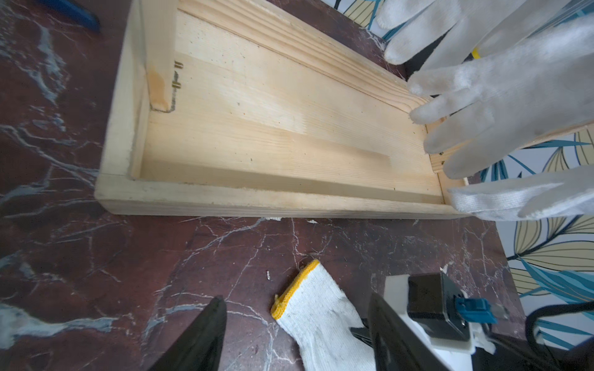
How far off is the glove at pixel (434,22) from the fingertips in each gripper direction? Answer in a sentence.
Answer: In the end effector's own frame, reaching the glove at pixel (434,22) takes a move of 13.5 cm right, 12.9 cm up and 18.6 cm forward.
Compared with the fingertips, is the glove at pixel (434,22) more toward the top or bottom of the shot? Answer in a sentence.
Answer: The glove at pixel (434,22) is closer to the top edge than the fingertips.
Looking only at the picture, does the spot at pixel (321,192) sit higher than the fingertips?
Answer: Yes.
